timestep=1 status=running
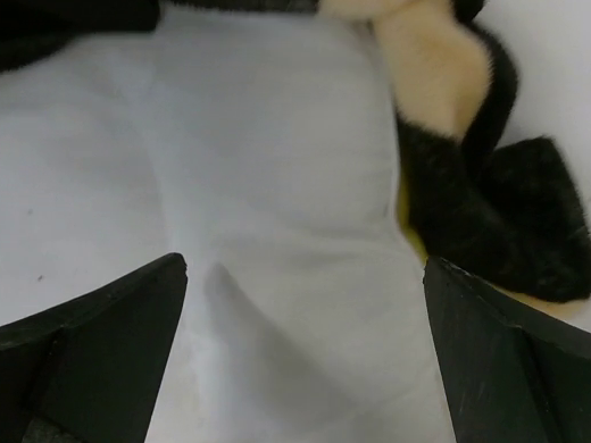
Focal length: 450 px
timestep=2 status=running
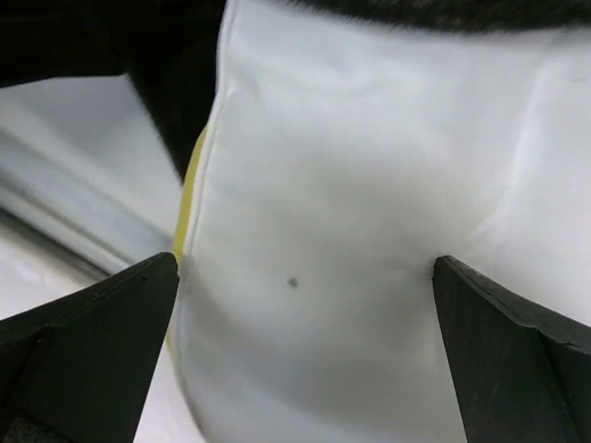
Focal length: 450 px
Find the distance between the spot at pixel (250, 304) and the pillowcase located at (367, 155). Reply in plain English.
In the real scene, the spot at pixel (250, 304) and the pillowcase located at (367, 155) are separated by 0.068 metres, point to point.
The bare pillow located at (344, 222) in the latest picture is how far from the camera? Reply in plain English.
The range from the camera to the bare pillow located at (344, 222) in the latest picture is 0.156 metres.
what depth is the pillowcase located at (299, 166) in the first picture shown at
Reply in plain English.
The range from the camera to the pillowcase located at (299, 166) in the first picture shown is 0.171 metres.
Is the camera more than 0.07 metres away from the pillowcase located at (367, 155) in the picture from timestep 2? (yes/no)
Yes.
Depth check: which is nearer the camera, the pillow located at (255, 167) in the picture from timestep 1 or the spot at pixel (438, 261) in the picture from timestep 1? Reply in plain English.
In the comparison between the pillow located at (255, 167) in the picture from timestep 1 and the spot at pixel (438, 261) in the picture from timestep 1, the closer to the camera is the spot at pixel (438, 261) in the picture from timestep 1.
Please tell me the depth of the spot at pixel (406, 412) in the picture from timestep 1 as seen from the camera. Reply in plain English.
The distance between the camera and the spot at pixel (406, 412) in the picture from timestep 1 comes out to 0.162 metres.
